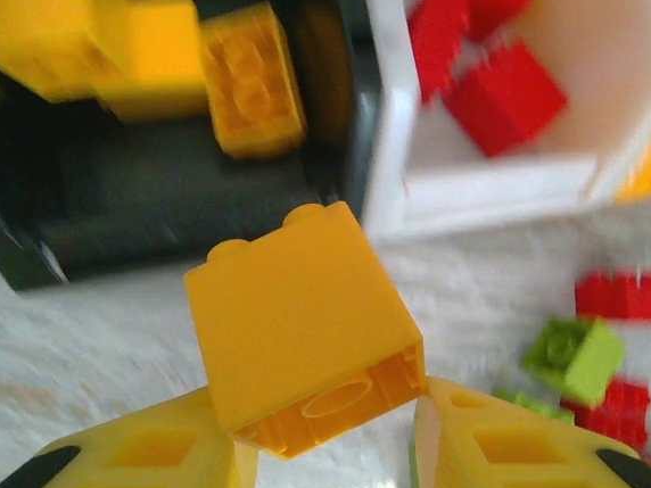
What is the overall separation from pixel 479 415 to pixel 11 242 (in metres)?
0.136

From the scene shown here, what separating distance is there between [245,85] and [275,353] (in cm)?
13.1

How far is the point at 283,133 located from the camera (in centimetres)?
17.1

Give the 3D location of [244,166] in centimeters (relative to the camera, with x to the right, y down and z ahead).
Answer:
(-3.5, -3.4, 19.5)

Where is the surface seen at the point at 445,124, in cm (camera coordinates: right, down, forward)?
(5.9, -5.9, 21.8)

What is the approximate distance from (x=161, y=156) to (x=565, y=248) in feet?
0.665

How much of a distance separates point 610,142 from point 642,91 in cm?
2.3

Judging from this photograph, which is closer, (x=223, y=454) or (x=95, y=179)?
(x=223, y=454)

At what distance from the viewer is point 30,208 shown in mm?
143

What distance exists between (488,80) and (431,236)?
7.4cm

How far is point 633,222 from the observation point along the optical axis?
241 mm

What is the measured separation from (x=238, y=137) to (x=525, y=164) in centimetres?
11.4

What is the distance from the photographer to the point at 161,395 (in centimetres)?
18.1

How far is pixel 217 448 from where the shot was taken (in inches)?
2.58

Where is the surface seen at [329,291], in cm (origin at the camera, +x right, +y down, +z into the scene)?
(0.1, 0.8, 7.1)

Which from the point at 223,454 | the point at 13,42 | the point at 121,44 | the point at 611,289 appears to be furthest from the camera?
the point at 611,289

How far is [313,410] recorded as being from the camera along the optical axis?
79 mm

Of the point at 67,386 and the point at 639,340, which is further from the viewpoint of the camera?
the point at 639,340

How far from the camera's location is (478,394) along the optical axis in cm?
8.1

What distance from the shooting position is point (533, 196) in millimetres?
187

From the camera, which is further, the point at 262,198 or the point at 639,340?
the point at 639,340

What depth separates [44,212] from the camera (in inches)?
6.08

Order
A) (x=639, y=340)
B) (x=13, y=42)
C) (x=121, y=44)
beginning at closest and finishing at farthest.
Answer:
1. (x=13, y=42)
2. (x=121, y=44)
3. (x=639, y=340)
